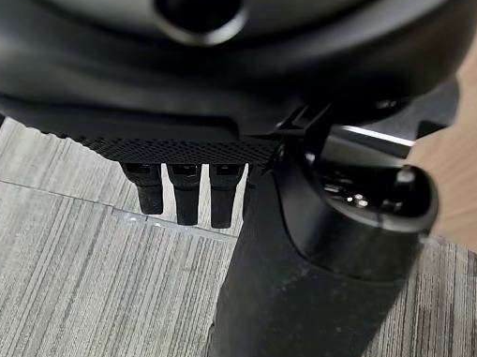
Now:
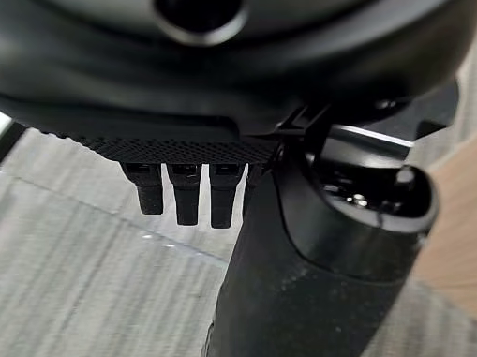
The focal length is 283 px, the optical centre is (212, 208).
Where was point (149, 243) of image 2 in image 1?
[135, 224]
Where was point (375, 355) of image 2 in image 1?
hidden
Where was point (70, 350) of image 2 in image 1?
[75, 337]
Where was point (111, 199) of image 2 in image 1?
[91, 187]
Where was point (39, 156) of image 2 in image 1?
[16, 154]
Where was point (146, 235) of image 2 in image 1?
[132, 218]
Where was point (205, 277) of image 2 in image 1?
[196, 250]
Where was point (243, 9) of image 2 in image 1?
on the gripper
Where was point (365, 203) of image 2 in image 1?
on the gripper
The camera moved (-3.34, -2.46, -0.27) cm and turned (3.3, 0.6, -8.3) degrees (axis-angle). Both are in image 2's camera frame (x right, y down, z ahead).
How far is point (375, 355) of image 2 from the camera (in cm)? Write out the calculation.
Match in image 1: hidden, so can't triangulate
Depth by eye ≈ 45.3 cm
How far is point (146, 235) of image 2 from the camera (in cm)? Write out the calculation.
Match in image 1: (132, 218)
Lens distortion: small
With the camera's turn undone = (132, 218) rotated by (-3.3, -0.6, 8.3) degrees = (127, 222)
Shift in x = 127 - 146 = -19 px
Pixels from centre = 127 - 212 = -85 px
Depth = (focal length * move right - pixels from centre * move ahead) / shift = (283 * (-3.34) - (-85) * (-0.27)) / (-19) = (-945.22 - 22.95) / (-19) = -968.17 / (-19) = 51.0 cm
